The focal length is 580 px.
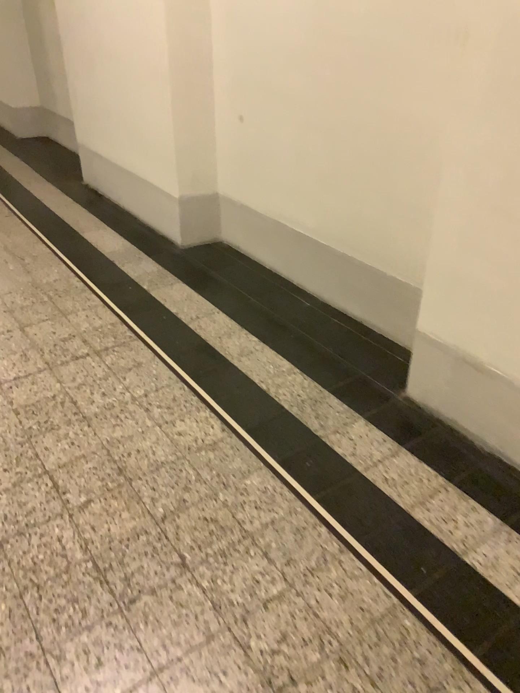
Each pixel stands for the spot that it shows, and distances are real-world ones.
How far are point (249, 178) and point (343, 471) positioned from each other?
1.89 m

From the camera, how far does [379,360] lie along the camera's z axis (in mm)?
2461

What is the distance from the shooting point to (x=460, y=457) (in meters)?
1.97

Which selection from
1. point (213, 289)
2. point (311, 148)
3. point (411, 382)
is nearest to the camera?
point (411, 382)

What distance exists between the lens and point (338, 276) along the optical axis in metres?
2.79

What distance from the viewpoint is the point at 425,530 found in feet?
5.59

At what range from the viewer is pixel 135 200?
399cm

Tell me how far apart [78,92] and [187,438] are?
3.28 m

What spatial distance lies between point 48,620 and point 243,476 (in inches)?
27.5

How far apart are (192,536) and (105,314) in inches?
57.5

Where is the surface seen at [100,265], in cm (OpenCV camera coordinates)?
(-92, -43, 333)

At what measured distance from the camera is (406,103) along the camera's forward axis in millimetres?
2145

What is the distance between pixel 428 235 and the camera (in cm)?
221

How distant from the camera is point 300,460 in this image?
195cm

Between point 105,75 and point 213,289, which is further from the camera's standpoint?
point 105,75

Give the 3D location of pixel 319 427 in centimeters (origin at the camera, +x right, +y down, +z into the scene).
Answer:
(22, 32, 210)

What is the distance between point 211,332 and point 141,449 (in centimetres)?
80

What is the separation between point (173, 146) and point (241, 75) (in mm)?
536

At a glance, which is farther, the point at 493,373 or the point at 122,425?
the point at 122,425

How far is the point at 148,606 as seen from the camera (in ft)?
4.92

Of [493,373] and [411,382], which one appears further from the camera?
[411,382]

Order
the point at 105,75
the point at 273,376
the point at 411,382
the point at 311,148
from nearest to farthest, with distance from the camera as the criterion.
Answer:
the point at 411,382 < the point at 273,376 < the point at 311,148 < the point at 105,75

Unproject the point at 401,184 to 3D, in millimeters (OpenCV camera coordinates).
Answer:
(562, -614, 2285)
